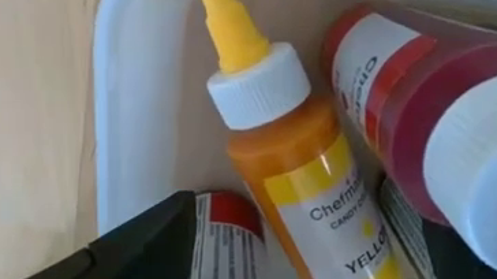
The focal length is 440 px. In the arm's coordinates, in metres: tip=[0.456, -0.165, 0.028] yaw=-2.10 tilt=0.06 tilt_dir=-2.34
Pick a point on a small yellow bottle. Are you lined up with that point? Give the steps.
Small yellow bottle: at (288, 148)
Spot straight below the gripper: (310, 195)
Offset right in the picture ≈ -0.007 m
Offset up in the picture ≈ 0.013 m
Picture right, in the arm's axes = (cos(yaw), sin(yaw)) = (cos(-2.10), sin(-2.10)) = (-0.505, -0.863)
Picture up, in the arm's axes = (-sin(yaw), cos(yaw)) = (0.863, -0.505)
Move = offset right × picture right + offset up × picture up = -0.007 × (-0.505, -0.863) + 0.013 × (0.863, -0.505) = (0.015, -0.001) m
Target = tip + move = (0.456, -0.165) + (0.015, -0.001) = (0.471, -0.166) m
Distance to move = √(0.015² + (-0.001)²) = 0.015 m
Lined up (within 0.02 m)? 0.015 < 0.02, so yes
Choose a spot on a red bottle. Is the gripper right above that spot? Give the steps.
Red bottle: at (406, 58)
Spot straight below the gripper: (310, 195)
Offset right in the picture ≈ 0.015 m
Offset up in the picture ≈ 0.039 m
Picture right, in the arm's axes = (cos(yaw), sin(yaw)) = (cos(-2.10), sin(-2.10)) = (-0.505, -0.863)
Picture up, in the arm's axes = (-sin(yaw), cos(yaw)) = (0.863, -0.505)
Move = offset right × picture right + offset up × picture up = 0.015 × (-0.505, -0.863) + 0.039 × (0.863, -0.505) = (0.026, -0.033) m
Target = tip + move = (0.456, -0.165) + (0.026, -0.033) = (0.482, -0.198) m
Distance to move = √(0.026² + (-0.033)²) = 0.042 m
Lined up (within 0.02 m)? 0.042 ≥ 0.02, so no
